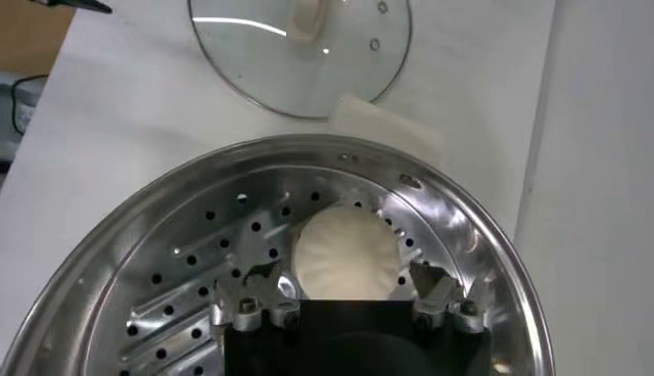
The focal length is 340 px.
the spot at (154,224) distance from viewpoint = 0.233 meters.
measured depth of the spot at (637,348) = 0.491 meters.
measured depth of the perforated tray seen at (195,266) = 0.248 meters.
depth of the spot at (367,318) = 0.152 meters.
spatial distance the spot at (521,185) to the perforated tray seen at (195,266) = 0.443 meters.
